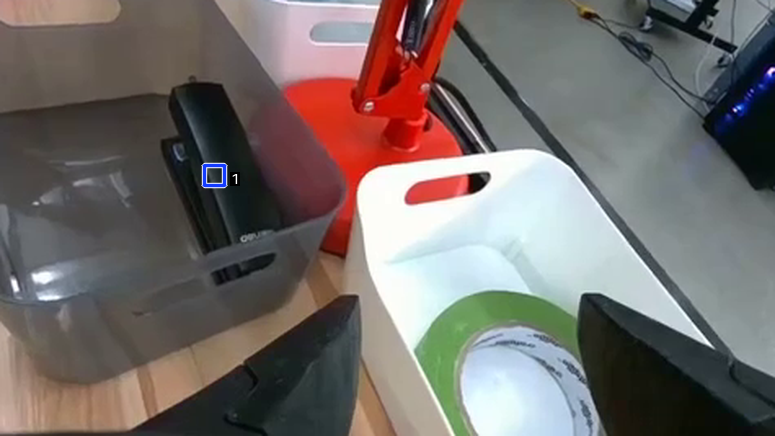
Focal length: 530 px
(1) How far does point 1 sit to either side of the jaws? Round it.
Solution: The left/right displacement of point 1 relative to the tool tip is 12 centimeters to the left.
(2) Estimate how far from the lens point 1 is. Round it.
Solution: Looking through the camera, point 1 is about 26 centimeters away.
